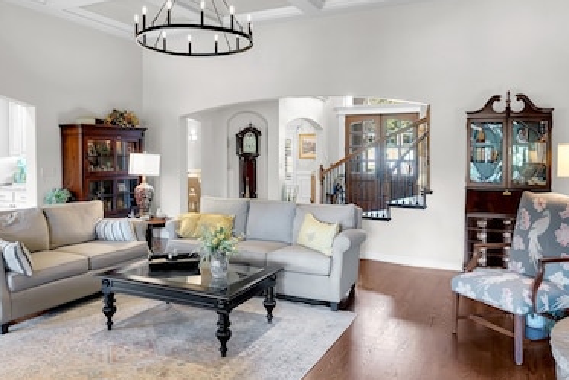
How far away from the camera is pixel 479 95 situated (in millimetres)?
5973

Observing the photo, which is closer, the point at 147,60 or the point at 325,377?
the point at 325,377

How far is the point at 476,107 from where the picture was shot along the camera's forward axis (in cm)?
599

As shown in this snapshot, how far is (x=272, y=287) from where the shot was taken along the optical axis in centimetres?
422

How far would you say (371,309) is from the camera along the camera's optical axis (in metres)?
4.68

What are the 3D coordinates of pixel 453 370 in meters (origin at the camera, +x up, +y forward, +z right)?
(-1.24, 3.38, 1.16)

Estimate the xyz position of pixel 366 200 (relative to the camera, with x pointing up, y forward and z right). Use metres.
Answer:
(-0.23, 10.61, 1.80)

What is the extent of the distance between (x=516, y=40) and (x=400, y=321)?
371 cm

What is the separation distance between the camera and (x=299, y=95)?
7093 millimetres

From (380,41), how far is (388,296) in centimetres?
340

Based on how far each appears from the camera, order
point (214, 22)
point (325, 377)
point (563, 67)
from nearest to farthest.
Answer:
point (325, 377), point (563, 67), point (214, 22)

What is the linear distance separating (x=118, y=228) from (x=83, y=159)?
196 centimetres

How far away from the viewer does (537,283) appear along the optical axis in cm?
350

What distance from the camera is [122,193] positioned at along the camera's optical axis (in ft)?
24.2

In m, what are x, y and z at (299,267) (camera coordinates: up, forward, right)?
(-0.76, 4.67, 0.14)

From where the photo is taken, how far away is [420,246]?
6.47 metres

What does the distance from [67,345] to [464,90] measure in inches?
206

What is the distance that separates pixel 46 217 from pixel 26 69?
2.50 m

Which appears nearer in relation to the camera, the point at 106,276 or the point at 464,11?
the point at 106,276

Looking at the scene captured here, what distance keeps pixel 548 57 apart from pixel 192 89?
5081 millimetres

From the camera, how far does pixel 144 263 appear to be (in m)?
4.42

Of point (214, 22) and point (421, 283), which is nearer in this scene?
point (421, 283)

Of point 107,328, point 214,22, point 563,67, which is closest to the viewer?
point 107,328
